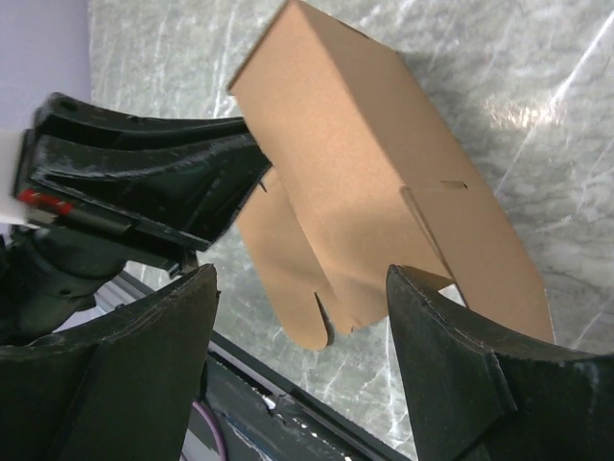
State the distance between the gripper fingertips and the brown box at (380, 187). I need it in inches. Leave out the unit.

1.8

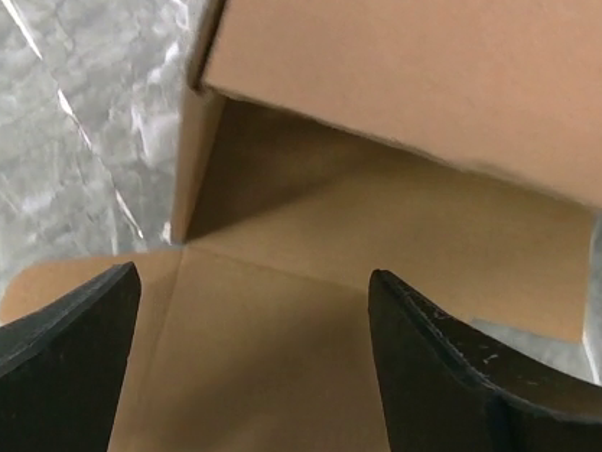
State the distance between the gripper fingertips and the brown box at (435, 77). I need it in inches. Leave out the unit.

2.9

